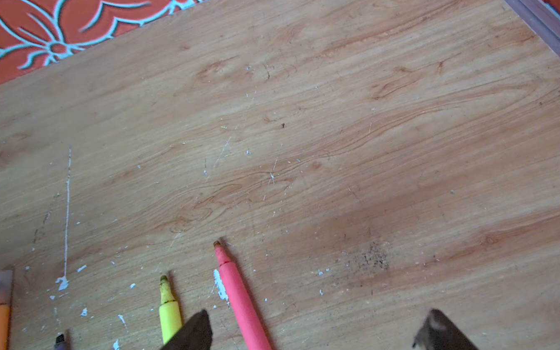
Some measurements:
what is distance between the point at (105, 231) and the point at (552, 76)
(A) 0.235 metres (B) 0.476 metres (C) 0.116 metres (D) 0.963 metres
Answer: (B)
For this image, determine the depth of the point at (499, 324).
(A) 0.179 metres (B) 0.361 metres
Answer: (A)
Given the point at (552, 76) and the point at (1, 27), return the one farther from the camera.
(A) the point at (1, 27) (B) the point at (552, 76)
Answer: (A)
How far away does the point at (105, 231) sit from the point where this was shot?
(A) 0.328 metres (B) 0.514 metres (C) 0.805 metres
Answer: (A)
Checking: how far is the point at (429, 106) from my camera right now?
(A) 1.145 metres (B) 0.547 metres (C) 0.261 metres
Answer: (C)
How far is the point at (268, 273) from where the picture was taken?
(A) 0.250 metres (B) 0.360 metres (C) 0.518 metres
Answer: (A)
Looking at this photo, what's the depth of the point at (337, 138)?
(A) 0.282 metres (B) 0.132 metres (C) 0.062 metres
Answer: (A)
